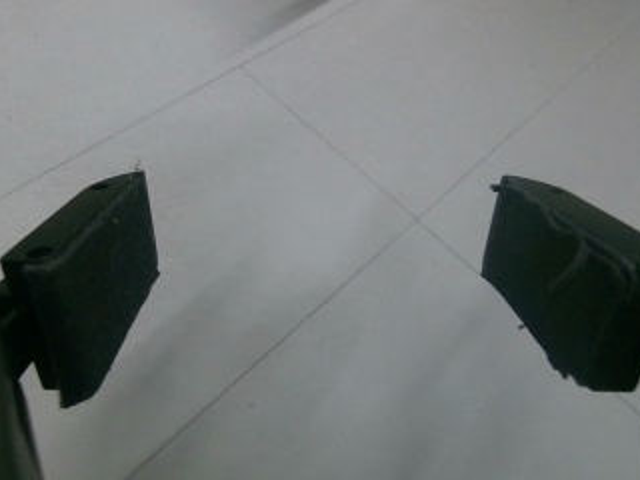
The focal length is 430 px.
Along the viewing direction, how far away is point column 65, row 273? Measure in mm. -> That's 64 millimeters.
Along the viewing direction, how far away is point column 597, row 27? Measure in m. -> It's roughly 0.206 meters from the lens.
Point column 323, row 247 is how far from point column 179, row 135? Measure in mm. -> ~64 millimeters
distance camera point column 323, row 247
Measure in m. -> Around 0.133 meters.
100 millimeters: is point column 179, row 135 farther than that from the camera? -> Yes.
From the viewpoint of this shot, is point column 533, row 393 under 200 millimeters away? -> Yes.
